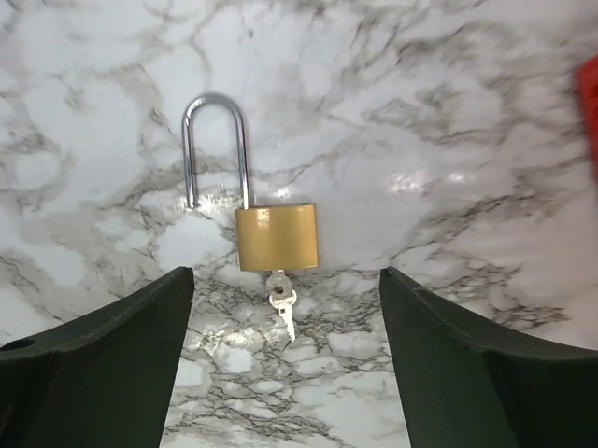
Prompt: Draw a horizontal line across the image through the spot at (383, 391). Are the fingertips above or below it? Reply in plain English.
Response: In the image, the fingertips are above the spot at (383, 391).

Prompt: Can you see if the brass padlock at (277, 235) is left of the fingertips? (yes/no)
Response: yes

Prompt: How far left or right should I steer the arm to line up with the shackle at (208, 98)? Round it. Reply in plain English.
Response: 6 centimeters to the left, approximately.

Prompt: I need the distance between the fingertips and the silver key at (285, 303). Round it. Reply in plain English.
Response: roughly 13 centimeters

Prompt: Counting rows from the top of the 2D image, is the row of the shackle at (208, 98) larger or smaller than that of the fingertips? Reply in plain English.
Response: The row number is smaller for the shackle at (208, 98).

